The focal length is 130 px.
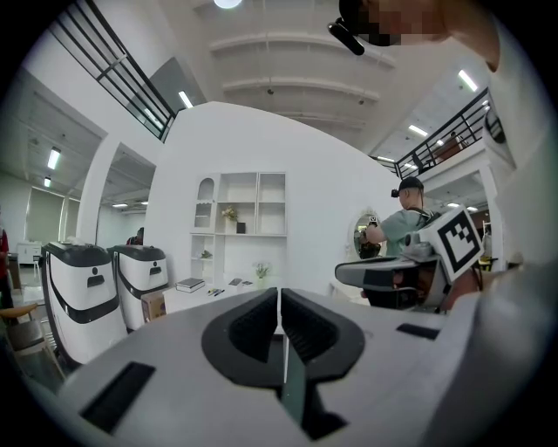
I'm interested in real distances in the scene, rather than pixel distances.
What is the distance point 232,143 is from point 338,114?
2997 mm

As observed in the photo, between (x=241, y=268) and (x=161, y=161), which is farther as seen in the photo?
(x=161, y=161)

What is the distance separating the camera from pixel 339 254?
55.14 inches

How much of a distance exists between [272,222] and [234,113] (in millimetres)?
1909

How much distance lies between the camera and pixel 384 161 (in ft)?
11.445

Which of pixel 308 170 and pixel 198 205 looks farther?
pixel 308 170

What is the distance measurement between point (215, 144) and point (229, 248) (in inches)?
57.73

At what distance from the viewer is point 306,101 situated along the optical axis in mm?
2462

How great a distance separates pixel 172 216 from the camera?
1472 mm

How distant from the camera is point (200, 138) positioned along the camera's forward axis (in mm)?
1651

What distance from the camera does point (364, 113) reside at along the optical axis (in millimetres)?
2449

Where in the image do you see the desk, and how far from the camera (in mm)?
[219, 295], 932 mm

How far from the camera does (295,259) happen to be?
1.380 metres

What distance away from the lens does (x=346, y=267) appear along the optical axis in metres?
0.162

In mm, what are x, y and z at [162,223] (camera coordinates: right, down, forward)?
(-1578, 11, 1464)

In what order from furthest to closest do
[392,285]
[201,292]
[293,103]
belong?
[293,103] → [201,292] → [392,285]

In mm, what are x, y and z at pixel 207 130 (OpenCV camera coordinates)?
(-1098, -1460, 1673)

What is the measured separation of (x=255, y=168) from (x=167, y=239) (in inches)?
58.42
